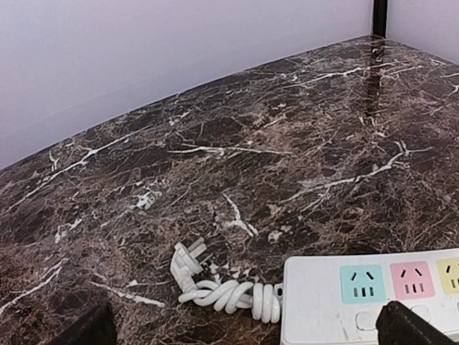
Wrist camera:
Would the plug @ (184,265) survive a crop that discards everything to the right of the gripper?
yes

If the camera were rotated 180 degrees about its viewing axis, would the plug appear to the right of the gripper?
yes

